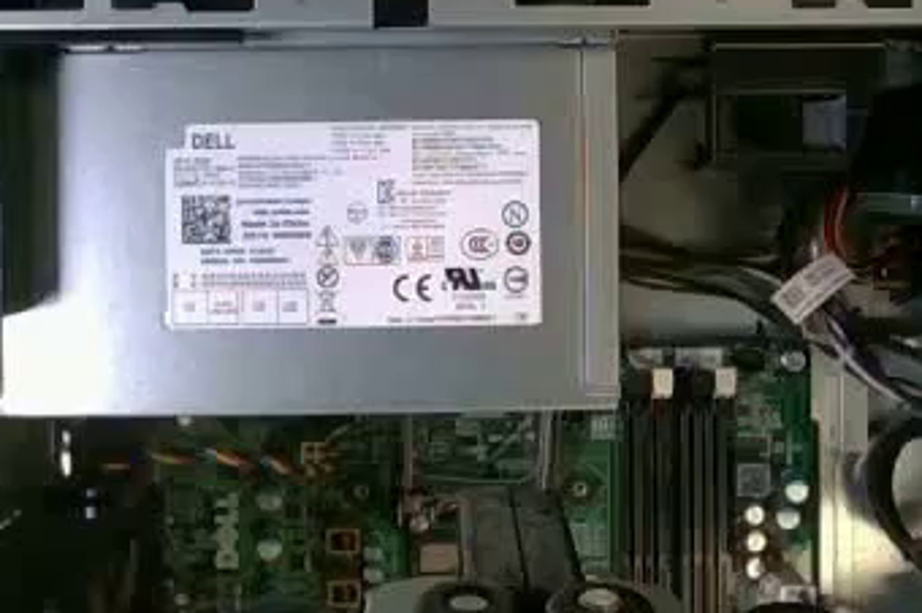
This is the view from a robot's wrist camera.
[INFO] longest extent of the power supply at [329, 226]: 116 mm
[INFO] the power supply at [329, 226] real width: 75 mm
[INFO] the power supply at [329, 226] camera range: 223 mm
